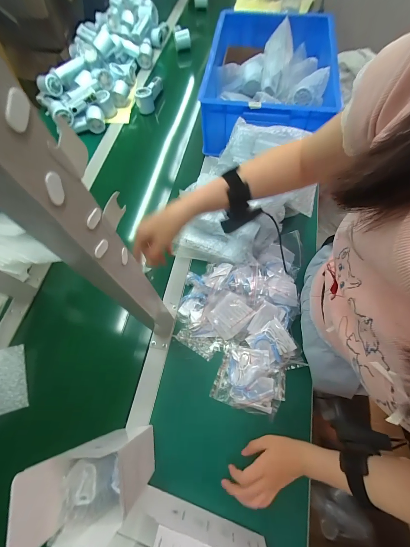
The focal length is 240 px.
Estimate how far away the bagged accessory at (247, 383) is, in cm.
47.0
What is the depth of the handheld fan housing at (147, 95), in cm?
80.7
